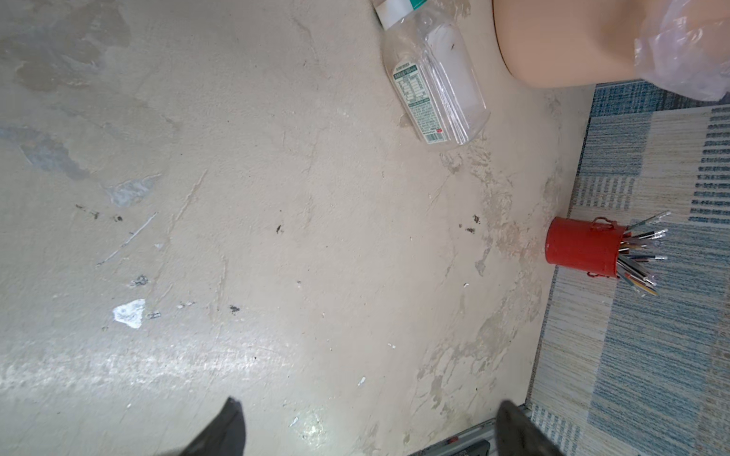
### Any idea how far the bin near [563, 31] is from the red pencil cup near [581, 248] (m)? Format: JSON
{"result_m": 0.373}

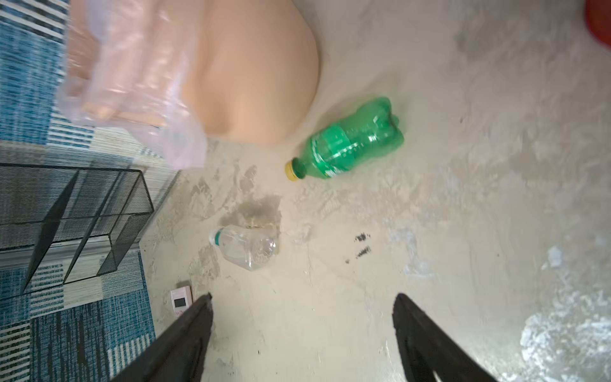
### Any idea how far the spot at [148, 119] is from the green bottle near [350, 142] (m)? Format: JSON
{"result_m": 0.197}

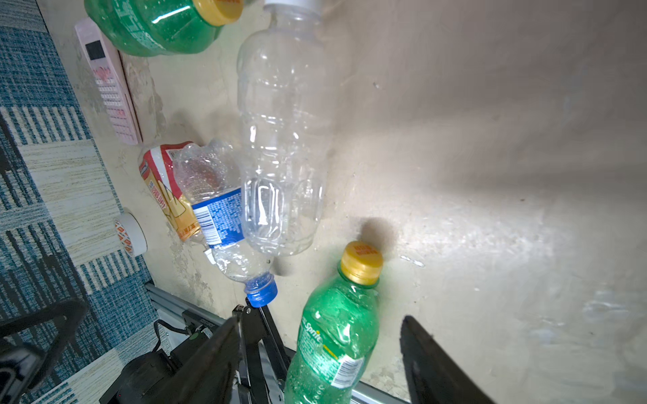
### Any idea how far the green bottle near [336, 332] is from the worktop near [490, 227] (m)? Format: JSON
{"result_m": 0.120}

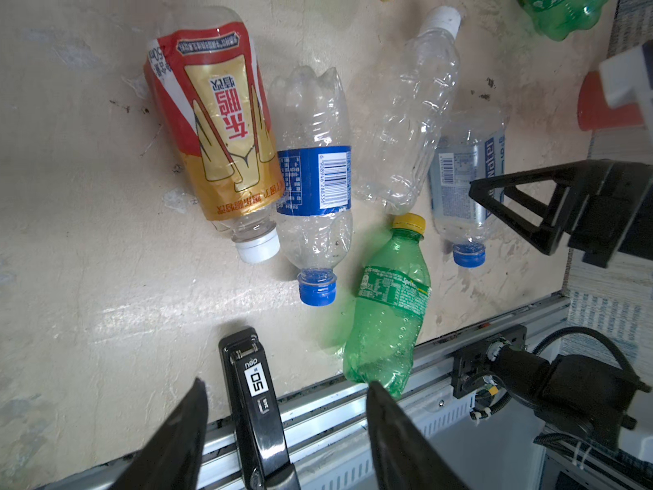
### Any idea how far the spot at [9, 365] is from the red-labelled bottle near [219, 127] (m)? Format: JSON
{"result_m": 0.183}

